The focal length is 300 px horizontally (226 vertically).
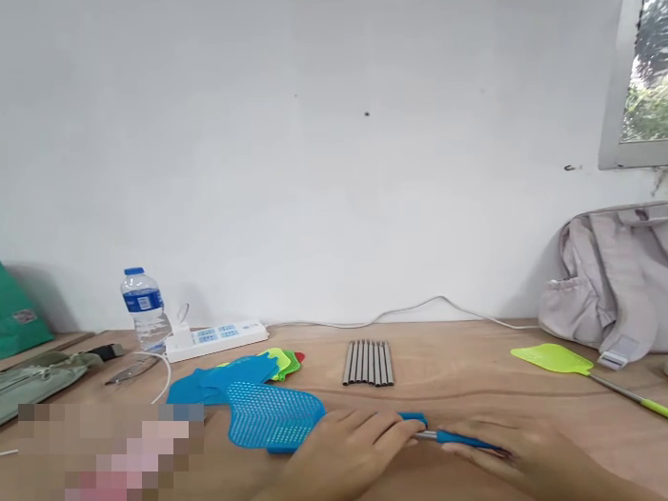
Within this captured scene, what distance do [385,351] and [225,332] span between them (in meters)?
0.357

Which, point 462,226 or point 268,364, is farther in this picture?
point 462,226

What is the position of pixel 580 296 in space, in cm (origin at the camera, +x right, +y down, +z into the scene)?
(45.8, 11.3, 52.8)

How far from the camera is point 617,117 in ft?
2.079

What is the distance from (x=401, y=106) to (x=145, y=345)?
0.848m

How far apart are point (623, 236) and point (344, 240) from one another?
1.818 feet

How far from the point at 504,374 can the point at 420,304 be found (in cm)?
26.9

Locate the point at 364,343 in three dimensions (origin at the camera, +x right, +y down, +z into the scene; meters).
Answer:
(0.065, 0.254, 0.603)

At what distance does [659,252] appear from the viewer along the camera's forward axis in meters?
0.550

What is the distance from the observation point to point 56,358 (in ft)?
2.063

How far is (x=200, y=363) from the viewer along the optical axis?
572 millimetres

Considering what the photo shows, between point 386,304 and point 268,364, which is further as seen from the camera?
point 386,304

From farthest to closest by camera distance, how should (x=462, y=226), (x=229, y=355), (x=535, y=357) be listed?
(x=462, y=226), (x=229, y=355), (x=535, y=357)

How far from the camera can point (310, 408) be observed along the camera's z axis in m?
0.273

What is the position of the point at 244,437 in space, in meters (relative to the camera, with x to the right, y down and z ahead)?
(-0.090, 0.251, 0.292)

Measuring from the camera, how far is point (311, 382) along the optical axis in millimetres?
470

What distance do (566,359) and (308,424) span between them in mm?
477

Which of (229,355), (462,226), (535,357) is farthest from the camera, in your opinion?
(462,226)

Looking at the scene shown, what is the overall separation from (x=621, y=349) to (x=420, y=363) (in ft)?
1.036

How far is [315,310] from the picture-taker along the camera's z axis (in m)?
0.709

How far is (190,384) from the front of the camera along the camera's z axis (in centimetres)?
49.5

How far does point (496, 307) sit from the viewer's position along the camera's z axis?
67.8 centimetres
